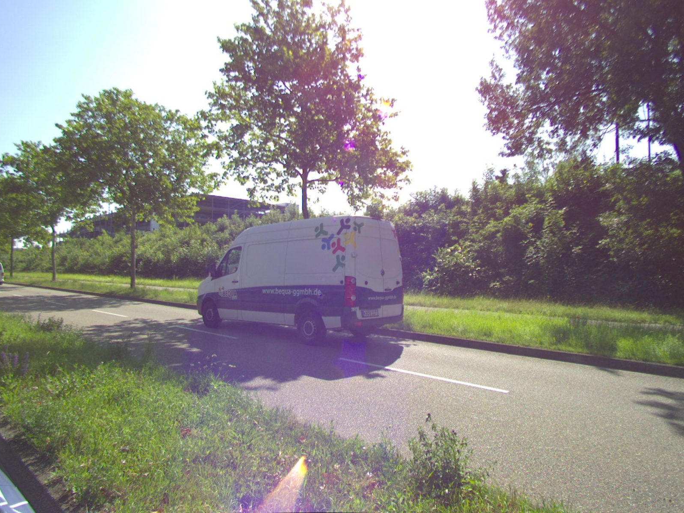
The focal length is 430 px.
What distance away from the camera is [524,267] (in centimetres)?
2203

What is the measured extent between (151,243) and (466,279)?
4239 cm

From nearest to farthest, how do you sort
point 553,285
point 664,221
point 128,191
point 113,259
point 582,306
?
point 664,221, point 582,306, point 553,285, point 128,191, point 113,259

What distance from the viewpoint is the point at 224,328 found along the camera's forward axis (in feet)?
34.1

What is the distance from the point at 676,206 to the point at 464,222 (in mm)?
13804

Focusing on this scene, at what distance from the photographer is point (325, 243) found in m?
8.67

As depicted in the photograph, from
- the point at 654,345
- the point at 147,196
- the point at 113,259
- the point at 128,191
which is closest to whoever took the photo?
the point at 654,345

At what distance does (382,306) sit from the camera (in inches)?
299

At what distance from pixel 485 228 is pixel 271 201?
13.5m

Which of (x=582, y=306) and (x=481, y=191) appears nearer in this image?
(x=582, y=306)

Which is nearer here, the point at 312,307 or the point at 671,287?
the point at 312,307

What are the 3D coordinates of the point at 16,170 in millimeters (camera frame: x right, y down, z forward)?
(-25767, -6619, 32588)

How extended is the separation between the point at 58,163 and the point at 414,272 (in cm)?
2147

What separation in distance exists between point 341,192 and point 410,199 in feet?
46.5

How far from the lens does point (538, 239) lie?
76.8 feet

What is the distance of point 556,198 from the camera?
24.7 meters

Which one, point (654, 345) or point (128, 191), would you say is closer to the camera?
point (654, 345)

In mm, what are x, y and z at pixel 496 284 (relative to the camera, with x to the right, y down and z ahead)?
(7628, 1336, 21573)

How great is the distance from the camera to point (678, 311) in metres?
15.9

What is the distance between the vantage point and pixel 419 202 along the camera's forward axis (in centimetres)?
3088

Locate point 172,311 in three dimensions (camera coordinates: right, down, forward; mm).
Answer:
(-6319, 2001, 15640)

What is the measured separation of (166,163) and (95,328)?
17.9 meters

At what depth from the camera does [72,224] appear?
3634 cm
